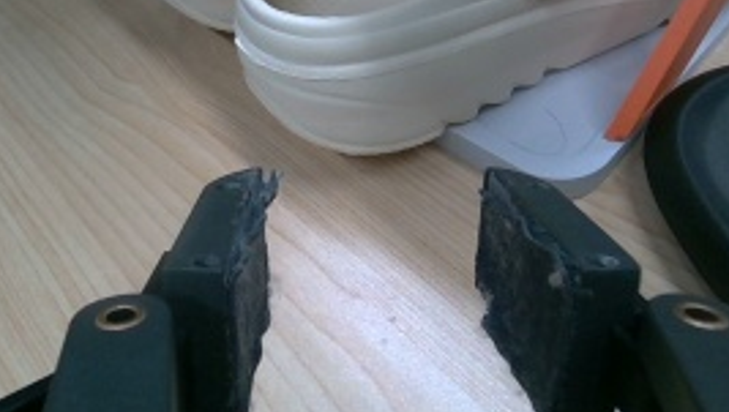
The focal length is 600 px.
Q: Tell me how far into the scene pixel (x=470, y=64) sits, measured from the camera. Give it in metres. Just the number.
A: 0.196
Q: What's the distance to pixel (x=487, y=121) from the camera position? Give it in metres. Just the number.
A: 0.222
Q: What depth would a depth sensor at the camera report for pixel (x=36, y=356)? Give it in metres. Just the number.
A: 0.195
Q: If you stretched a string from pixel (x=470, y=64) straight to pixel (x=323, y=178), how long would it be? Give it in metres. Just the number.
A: 0.070
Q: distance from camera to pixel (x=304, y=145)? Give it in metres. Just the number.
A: 0.238
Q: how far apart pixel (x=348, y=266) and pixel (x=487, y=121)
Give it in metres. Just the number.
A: 0.075
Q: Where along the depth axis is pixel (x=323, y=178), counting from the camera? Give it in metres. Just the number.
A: 0.227
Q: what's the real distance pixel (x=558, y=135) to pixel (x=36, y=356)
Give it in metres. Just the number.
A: 0.196
